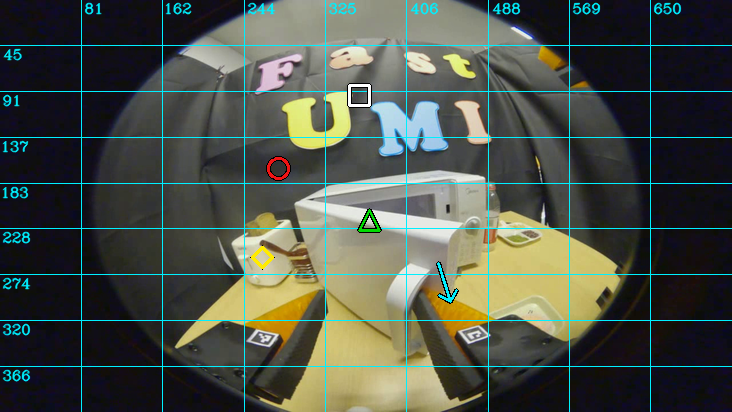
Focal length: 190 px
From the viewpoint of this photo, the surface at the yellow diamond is 443 millimetres away.
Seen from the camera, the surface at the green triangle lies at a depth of 185 millimetres.
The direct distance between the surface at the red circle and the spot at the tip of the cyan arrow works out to 852 millimetres.
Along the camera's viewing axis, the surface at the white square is 763 millimetres out.
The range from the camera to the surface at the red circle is 760 millimetres.
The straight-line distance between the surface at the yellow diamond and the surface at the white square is 915 millimetres.
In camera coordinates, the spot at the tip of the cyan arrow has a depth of 104 millimetres.
